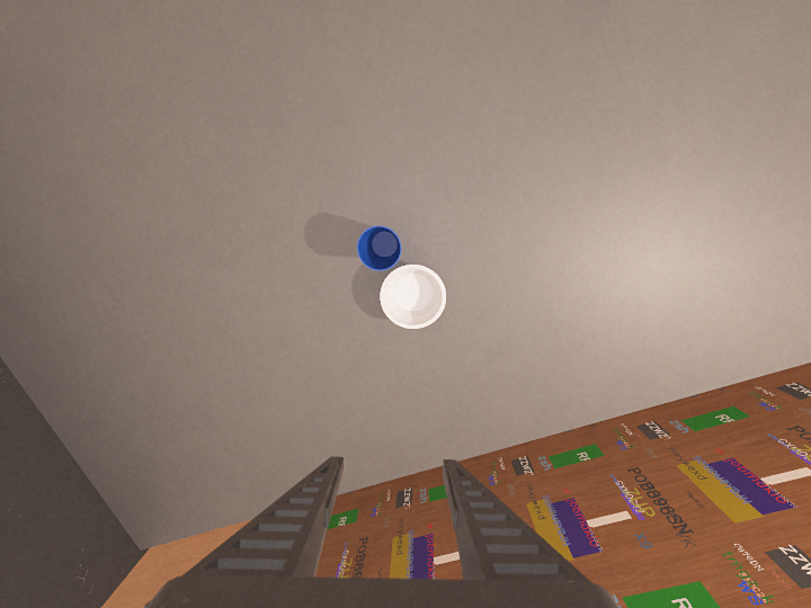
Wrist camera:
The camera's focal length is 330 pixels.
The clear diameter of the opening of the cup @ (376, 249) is 4.8 centimeters.
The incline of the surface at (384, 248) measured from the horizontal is 0 degrees.
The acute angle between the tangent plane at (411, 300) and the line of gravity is 90 degrees.
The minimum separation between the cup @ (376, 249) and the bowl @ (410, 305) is 1.0 centimeters.
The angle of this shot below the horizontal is 75 degrees.
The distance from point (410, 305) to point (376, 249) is 8.7 centimeters.
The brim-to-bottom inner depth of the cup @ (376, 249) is 5.7 centimeters.
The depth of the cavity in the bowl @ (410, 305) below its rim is 2.7 centimeters.
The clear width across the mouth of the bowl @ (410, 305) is 7.3 centimeters.
